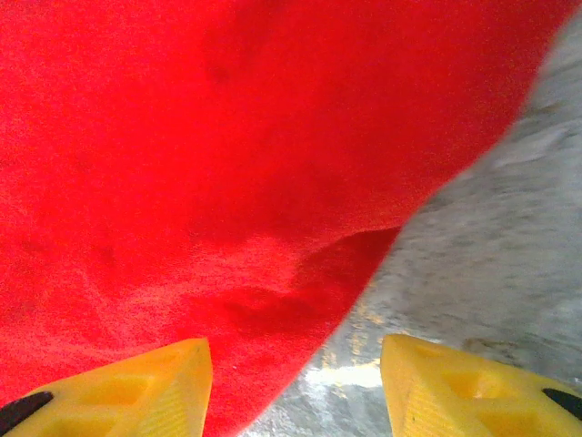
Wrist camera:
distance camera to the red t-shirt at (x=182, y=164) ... 4.5in
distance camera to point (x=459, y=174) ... 3.4in
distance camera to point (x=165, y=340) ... 5.2in
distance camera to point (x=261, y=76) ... 3.9in
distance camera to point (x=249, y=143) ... 4.1in
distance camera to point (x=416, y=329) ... 4.0in
